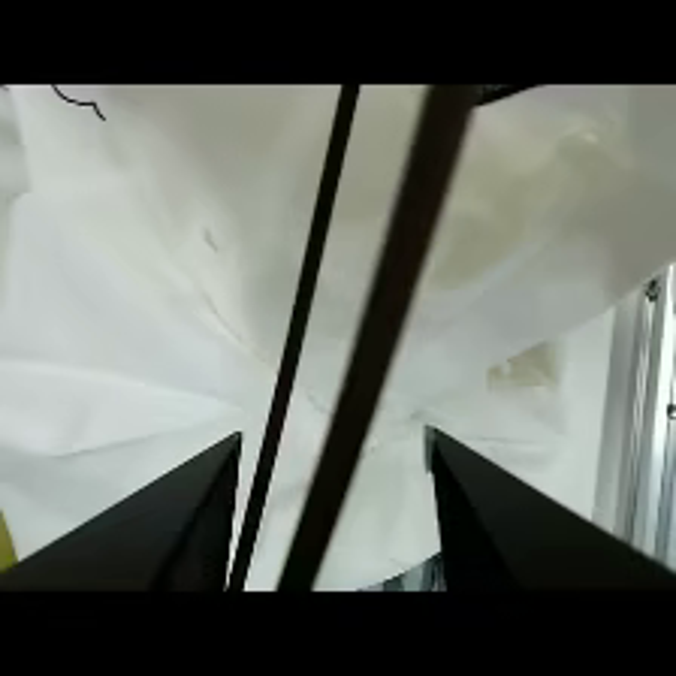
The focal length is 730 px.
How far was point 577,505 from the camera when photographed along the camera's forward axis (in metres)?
0.318

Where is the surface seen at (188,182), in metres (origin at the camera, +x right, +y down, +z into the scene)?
(-0.045, -0.059, 0.256)

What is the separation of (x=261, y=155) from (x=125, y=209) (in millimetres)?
52

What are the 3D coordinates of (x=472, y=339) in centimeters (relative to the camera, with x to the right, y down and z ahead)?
(6.3, -0.4, 29.2)

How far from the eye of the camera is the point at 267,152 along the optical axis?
26.2 centimetres

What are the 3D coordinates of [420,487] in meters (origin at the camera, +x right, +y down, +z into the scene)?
(0.040, 0.053, 0.278)

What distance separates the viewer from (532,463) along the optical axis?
11.11 inches

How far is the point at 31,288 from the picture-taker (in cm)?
24.3

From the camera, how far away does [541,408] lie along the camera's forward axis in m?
0.287

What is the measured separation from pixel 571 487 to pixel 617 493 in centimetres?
2.1

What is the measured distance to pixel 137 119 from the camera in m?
0.251

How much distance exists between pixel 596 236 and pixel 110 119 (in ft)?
0.670

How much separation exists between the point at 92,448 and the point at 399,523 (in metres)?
0.117

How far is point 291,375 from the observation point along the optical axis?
266mm

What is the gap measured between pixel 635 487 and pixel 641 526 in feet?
0.055

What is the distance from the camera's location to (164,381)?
0.251m

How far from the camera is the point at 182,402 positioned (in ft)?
0.830

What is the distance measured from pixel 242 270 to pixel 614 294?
0.548 ft
